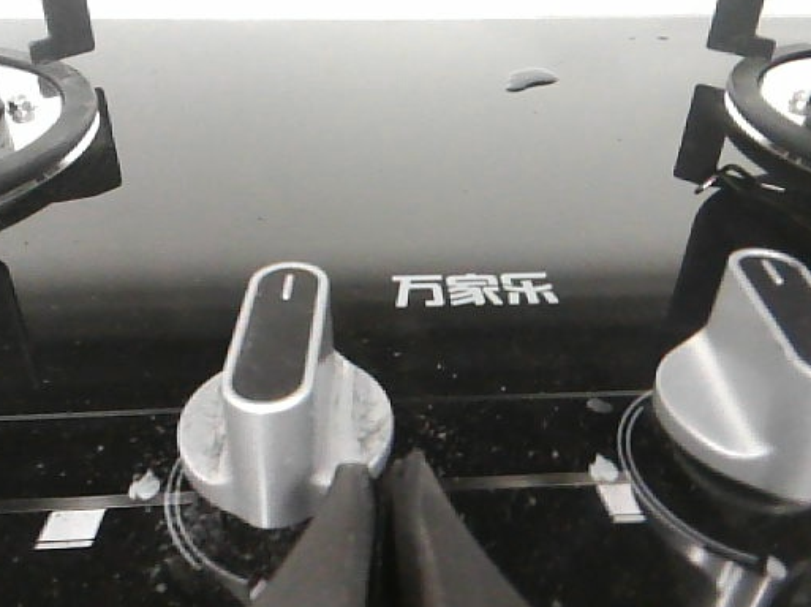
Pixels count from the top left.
Operator: Please report the left/right offset of the silver stove knob at (x=290, y=411) from the gripper.
Robot: left by 1.5cm
Operator: If we only count the gripper's forward direction, how far is the silver stove knob at (x=290, y=411) from the fingertips?
Robot: 1.7cm
Operator: To aim straight at the silver stove knob at (x=290, y=411), how far up or down in the gripper's frame should the gripper travel?
Robot: up by 0.9cm
